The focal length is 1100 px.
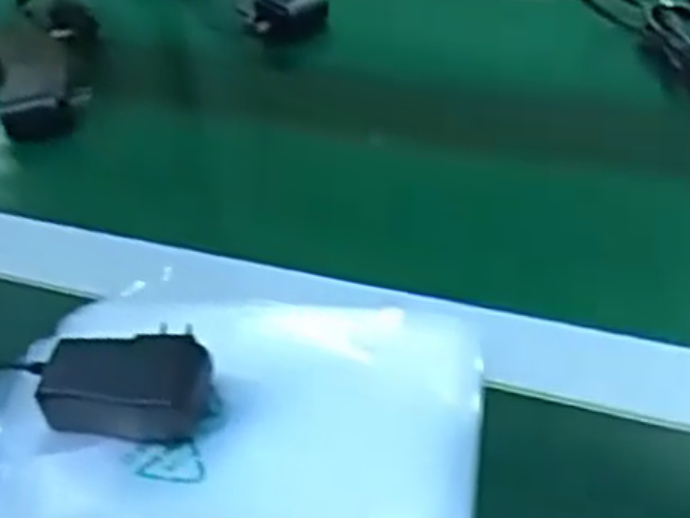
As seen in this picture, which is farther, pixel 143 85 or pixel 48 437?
pixel 143 85

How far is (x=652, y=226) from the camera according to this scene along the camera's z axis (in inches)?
33.87

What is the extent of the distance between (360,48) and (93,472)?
0.482 meters

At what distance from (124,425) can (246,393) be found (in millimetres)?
56

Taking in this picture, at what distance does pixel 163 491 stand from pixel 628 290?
505 millimetres

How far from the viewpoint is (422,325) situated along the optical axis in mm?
523

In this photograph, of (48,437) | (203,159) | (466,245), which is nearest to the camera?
(48,437)

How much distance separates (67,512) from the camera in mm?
471

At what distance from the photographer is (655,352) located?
55.5 cm

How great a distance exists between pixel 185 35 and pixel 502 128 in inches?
14.61

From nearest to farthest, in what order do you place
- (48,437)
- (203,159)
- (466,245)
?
1. (48,437)
2. (466,245)
3. (203,159)

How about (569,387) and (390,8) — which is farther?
(390,8)

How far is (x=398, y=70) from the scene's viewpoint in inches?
34.52

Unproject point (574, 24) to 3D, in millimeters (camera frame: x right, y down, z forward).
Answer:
(179, -183, 858)

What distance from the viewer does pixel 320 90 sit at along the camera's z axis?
877 millimetres

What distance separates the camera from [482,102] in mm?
880

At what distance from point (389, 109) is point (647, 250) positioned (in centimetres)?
23.3

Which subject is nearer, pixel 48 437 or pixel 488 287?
pixel 48 437

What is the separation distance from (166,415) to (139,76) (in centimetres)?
68.5

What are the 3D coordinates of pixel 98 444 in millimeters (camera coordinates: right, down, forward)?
(-110, 83, 494)

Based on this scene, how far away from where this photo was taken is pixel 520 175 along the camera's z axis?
33.03 inches

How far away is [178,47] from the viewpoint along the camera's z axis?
3.623 ft

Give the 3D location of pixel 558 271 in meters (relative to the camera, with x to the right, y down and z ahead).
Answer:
(0.167, 0.010, 0.855)
